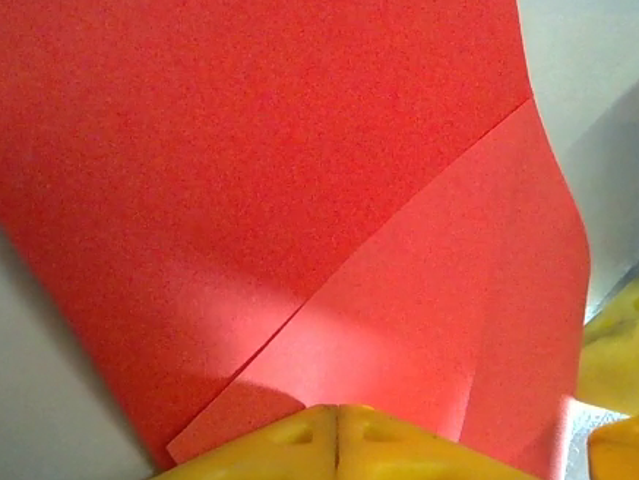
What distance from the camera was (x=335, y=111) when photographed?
8.4cm

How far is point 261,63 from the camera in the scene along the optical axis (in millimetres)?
74

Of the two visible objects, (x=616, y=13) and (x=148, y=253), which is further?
(x=616, y=13)

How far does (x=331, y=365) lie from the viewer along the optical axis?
0.092 m

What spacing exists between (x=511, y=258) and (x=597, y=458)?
4.4cm

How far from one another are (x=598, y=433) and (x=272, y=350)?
7.6cm

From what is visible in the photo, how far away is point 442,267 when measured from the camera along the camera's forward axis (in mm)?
107

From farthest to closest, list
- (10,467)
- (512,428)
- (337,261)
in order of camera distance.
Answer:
(512,428) → (337,261) → (10,467)

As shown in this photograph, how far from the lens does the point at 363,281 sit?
9.4 cm

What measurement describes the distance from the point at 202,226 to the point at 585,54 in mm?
107

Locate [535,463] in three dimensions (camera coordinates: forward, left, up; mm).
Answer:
(147, -55, -57)

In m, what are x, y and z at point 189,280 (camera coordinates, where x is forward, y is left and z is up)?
(0.073, 0.016, -0.005)

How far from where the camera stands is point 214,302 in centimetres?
7.6

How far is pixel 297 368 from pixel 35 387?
0.120 feet

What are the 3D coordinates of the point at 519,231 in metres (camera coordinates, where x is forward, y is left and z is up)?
(0.124, -0.043, 0.002)

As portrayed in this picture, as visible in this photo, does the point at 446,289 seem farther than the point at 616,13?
No

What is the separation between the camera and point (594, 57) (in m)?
0.136

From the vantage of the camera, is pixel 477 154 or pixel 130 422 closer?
pixel 130 422

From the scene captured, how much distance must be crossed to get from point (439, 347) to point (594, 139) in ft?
0.243

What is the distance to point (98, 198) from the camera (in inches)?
2.50

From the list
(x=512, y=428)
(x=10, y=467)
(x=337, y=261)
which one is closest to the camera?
(x=10, y=467)

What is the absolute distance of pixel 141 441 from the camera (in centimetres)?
7.4
